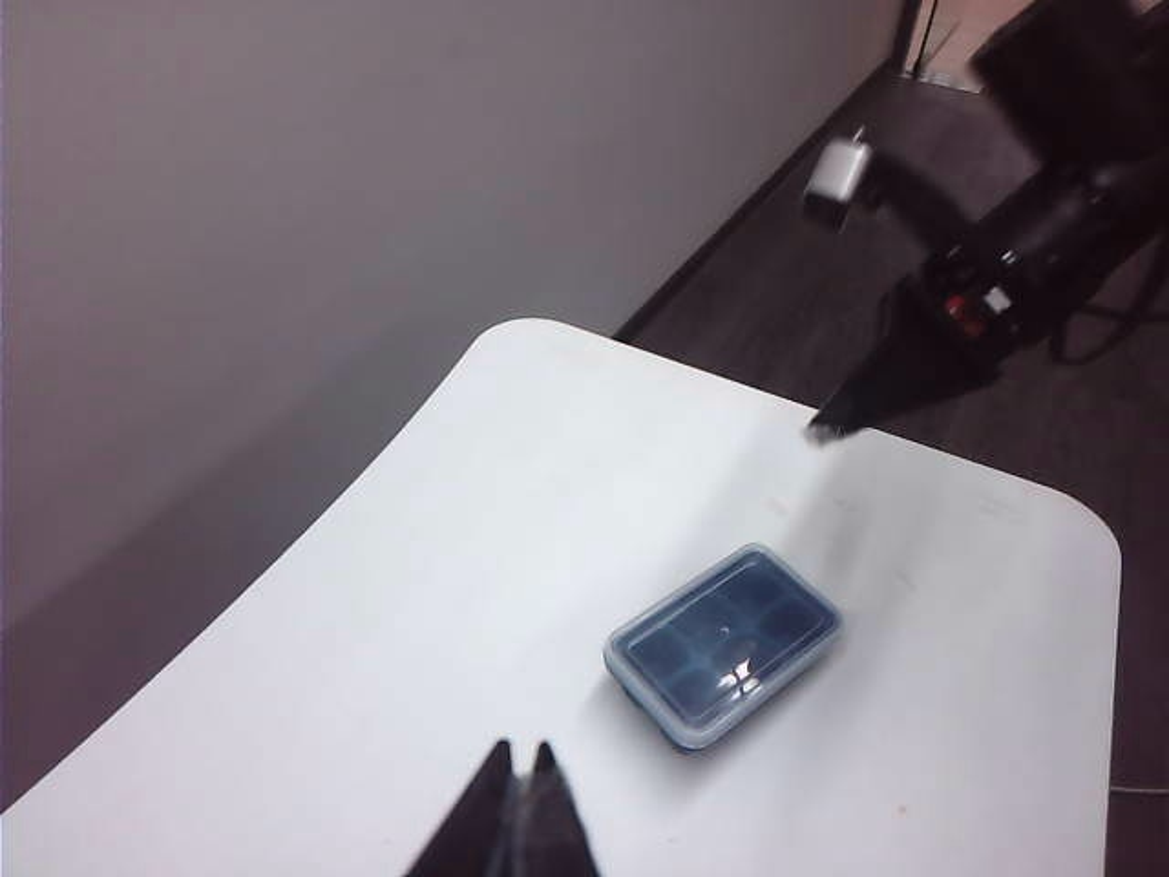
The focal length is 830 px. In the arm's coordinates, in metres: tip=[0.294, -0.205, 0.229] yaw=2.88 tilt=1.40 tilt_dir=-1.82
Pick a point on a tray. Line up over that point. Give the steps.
Tray: pixel (726, 644)
Spot straight below the gripper: below the picture
Gap right in the picture ≈ 0.057 m
Gap up in the picture ≈ 0.207 m
Picture right, in the arm's axes = (cos(yaw), sin(yaw)) = (cos(2.88), sin(2.88)) = (-0.966, 0.259)
Picture up, in the arm's axes = (-sin(yaw), cos(yaw)) = (-0.259, -0.966)
Move = gap right * picture right + gap up * picture up = 0.057 * (-0.966, 0.259) + 0.207 * (-0.259, -0.966) = (-0.109, -0.185) m
Target = tip + move = (0.294, -0.205) + (-0.109, -0.185) = (0.185, -0.390) m
Distance to move = sqrt((-0.109)^2 + (-0.185)^2) = 0.215 m
Lined up already (within 0.02 m)? 0.215 >= 0.02, so no
